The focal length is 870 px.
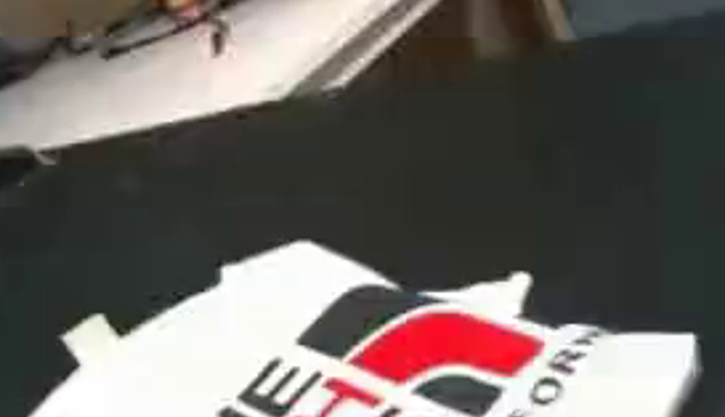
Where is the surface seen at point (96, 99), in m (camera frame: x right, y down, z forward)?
(-0.359, -0.144, 1.292)

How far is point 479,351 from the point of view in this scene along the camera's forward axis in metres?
0.341

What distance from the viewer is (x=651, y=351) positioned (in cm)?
29.8

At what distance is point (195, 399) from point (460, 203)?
7.29 inches

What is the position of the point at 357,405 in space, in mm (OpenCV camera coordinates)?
(-2, 78, 342)

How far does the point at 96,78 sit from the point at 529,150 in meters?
1.069

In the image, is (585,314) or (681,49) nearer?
(585,314)

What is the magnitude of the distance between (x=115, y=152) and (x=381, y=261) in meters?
0.543

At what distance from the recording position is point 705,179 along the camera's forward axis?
400mm

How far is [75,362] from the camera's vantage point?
0.542 metres

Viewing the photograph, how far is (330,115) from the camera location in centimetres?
74.6

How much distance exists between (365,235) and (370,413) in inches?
7.40

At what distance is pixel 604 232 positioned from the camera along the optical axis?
400 mm

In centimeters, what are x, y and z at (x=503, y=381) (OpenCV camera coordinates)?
(5.3, 6.5, 31.7)

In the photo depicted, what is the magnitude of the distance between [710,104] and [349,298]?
0.226 m

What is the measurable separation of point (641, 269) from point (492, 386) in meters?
0.093

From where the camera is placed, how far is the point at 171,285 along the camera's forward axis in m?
0.576

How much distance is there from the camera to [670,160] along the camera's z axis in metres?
0.431

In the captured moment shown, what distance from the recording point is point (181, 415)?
39.3cm
